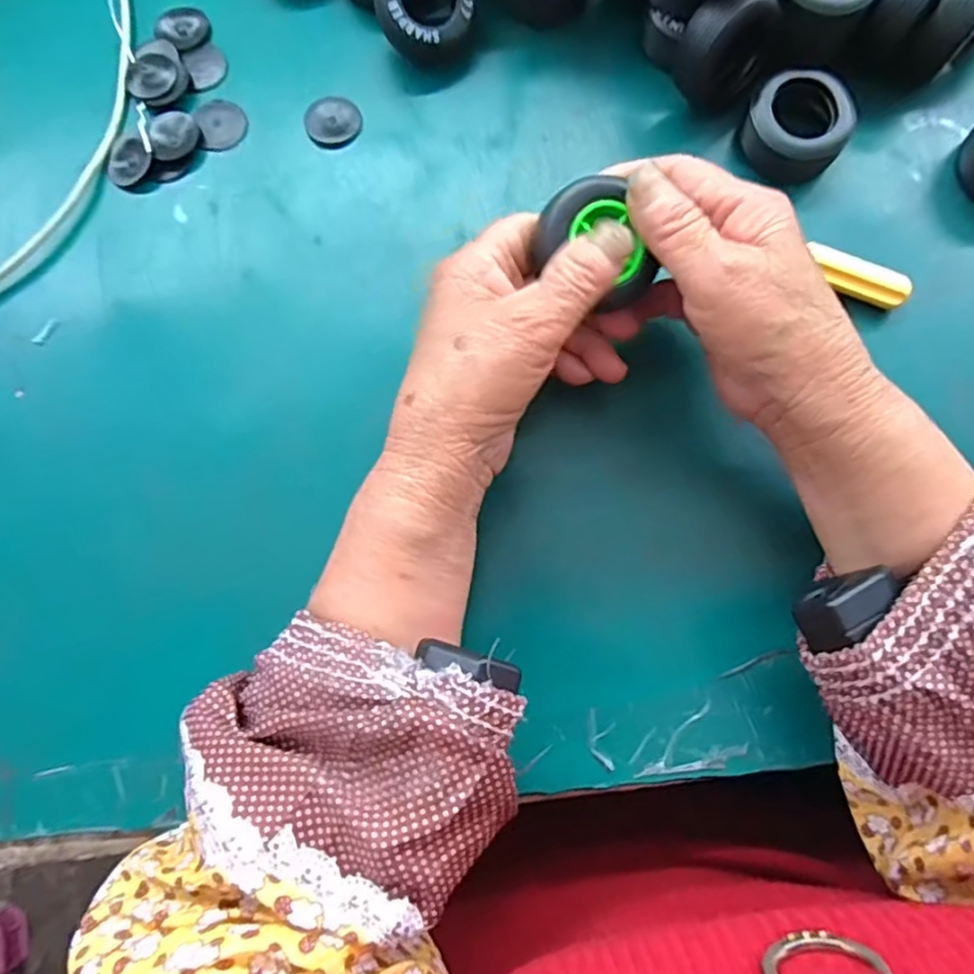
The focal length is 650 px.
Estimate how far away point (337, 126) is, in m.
0.33
